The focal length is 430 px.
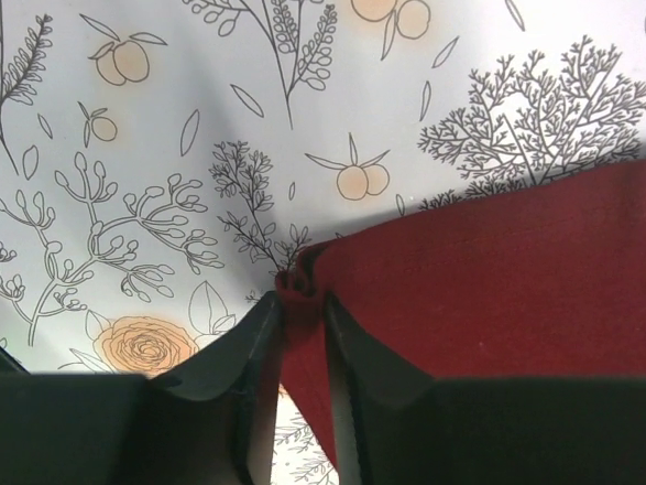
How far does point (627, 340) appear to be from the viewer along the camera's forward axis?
0.536 ft

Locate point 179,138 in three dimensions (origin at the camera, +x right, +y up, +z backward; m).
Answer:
(-0.039, 0.028, -0.116)

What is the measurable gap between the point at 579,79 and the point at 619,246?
0.193 ft

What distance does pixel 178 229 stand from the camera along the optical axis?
0.133m

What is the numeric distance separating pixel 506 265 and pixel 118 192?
0.124 m

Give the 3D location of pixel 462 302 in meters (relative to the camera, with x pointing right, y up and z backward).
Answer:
(0.049, -0.021, -0.152)

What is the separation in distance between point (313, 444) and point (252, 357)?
0.442ft

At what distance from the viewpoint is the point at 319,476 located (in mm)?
220

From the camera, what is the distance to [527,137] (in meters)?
0.119

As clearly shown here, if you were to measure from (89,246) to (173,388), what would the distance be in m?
0.087

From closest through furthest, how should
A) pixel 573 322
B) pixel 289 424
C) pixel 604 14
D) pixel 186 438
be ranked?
pixel 186 438, pixel 604 14, pixel 573 322, pixel 289 424

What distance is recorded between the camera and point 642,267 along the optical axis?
0.145m

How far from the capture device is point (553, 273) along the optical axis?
14.7 centimetres

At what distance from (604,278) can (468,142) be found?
7.4cm

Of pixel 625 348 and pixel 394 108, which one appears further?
pixel 625 348

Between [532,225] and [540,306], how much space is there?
0.126 ft

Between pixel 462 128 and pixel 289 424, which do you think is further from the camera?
pixel 289 424

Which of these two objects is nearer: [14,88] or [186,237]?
[14,88]

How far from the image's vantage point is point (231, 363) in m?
0.084

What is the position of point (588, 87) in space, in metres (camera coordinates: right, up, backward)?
(0.067, 0.039, -0.112)

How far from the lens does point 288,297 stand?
141mm

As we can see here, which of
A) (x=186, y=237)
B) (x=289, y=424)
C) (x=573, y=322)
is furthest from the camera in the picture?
(x=289, y=424)

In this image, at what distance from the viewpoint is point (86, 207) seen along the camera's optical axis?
127 millimetres
